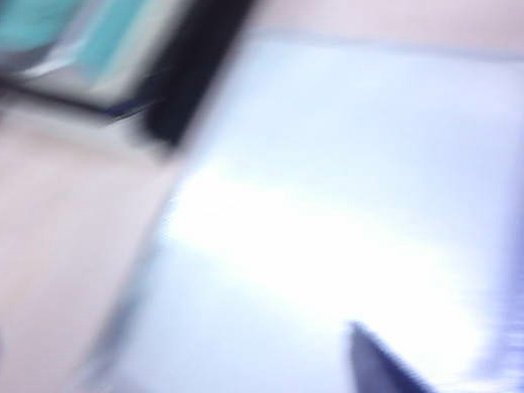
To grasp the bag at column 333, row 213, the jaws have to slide right.
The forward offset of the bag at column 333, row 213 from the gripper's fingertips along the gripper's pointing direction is 0.175 meters.
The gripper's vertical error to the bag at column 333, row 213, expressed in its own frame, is 0.098 meters down.
